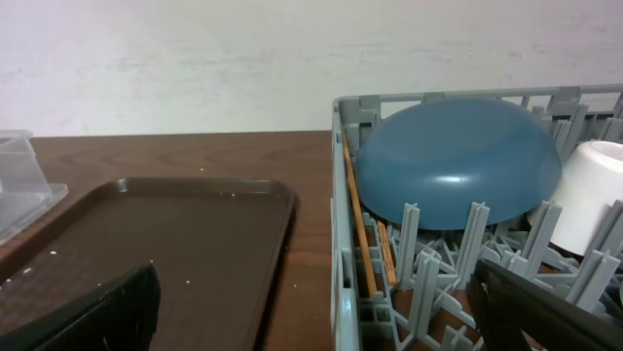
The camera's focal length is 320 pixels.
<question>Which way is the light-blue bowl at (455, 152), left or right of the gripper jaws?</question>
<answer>right</answer>
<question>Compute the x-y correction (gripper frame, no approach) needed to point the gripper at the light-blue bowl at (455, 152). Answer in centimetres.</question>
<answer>12.8 to the right, 2.7 down</answer>
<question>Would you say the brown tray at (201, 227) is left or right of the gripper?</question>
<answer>left</answer>
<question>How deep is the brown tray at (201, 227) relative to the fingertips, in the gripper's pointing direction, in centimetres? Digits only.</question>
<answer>24.8</answer>
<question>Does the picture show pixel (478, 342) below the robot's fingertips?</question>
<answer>yes</answer>
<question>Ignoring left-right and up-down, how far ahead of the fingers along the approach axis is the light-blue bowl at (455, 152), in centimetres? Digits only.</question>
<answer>19.0</answer>
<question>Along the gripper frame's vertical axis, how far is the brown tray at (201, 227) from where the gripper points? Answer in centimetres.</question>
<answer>14.6 down</answer>
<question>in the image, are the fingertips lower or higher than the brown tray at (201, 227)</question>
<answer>lower</answer>
